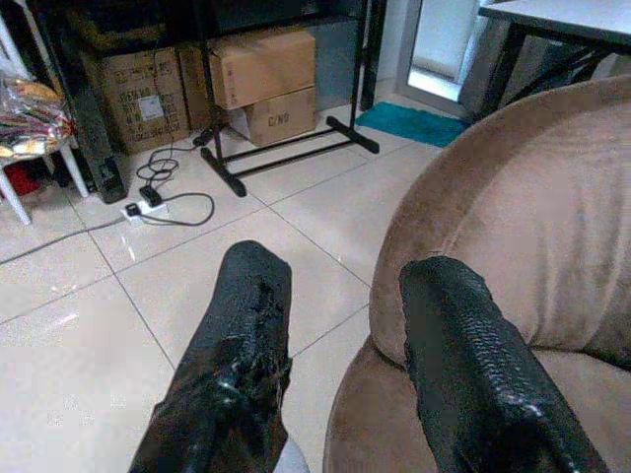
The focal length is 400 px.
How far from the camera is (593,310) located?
51.7cm

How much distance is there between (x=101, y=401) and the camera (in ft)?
2.882

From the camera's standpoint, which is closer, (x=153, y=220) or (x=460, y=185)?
(x=460, y=185)

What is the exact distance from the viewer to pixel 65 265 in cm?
117.8

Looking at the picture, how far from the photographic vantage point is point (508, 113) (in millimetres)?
499

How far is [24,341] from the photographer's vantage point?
0.986 meters

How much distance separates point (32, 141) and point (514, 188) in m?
1.319

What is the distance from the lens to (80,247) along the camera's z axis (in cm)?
123.7

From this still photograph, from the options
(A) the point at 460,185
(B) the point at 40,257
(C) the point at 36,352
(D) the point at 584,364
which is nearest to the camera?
(A) the point at 460,185

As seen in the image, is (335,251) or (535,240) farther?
(335,251)

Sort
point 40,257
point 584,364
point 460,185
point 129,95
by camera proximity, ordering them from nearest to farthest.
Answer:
1. point 460,185
2. point 584,364
3. point 40,257
4. point 129,95

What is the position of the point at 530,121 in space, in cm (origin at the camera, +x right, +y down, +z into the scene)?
(25.4, -13.3, 47.4)

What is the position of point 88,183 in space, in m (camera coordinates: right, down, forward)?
(-0.824, -0.179, 1.428)

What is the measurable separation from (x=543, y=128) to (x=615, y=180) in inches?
4.03

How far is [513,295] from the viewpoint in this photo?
480 mm

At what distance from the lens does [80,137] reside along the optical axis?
4.163 ft

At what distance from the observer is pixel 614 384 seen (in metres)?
0.536

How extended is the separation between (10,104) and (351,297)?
1102 mm

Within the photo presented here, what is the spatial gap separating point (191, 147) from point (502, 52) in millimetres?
1284

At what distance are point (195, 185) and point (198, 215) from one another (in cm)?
18.2

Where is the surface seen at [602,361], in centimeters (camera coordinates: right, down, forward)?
(40.5, 18.1, 56.7)

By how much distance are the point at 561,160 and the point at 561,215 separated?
0.063 meters

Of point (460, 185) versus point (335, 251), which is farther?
point (335, 251)
